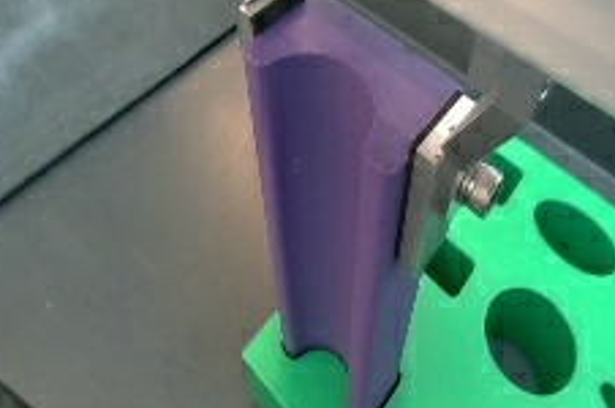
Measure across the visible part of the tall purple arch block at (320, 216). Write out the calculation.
True size ≈ 14.3 cm
Endpoints: (292, 354), (362, 21)
Size in the image = √((362 - 292)² + (354 - 21)²) = 340 px
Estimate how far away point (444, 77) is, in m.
0.11
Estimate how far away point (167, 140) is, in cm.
38.2
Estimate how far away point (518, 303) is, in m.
0.27
